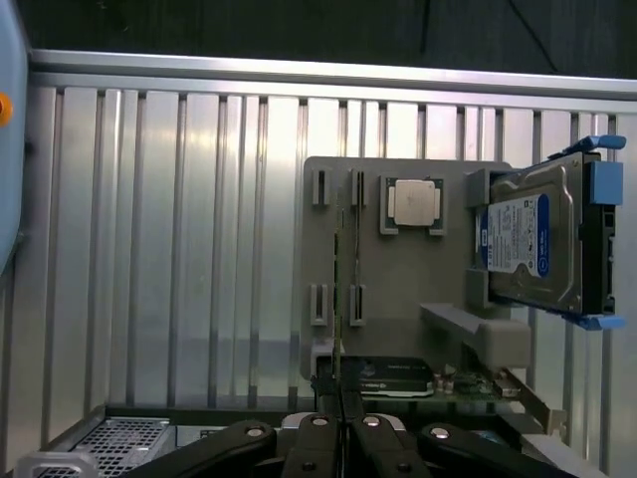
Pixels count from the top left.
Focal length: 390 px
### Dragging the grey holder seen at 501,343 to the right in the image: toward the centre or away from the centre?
Away from the centre

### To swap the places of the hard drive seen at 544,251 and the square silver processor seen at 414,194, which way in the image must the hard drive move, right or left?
Left

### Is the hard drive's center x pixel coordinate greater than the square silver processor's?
Yes

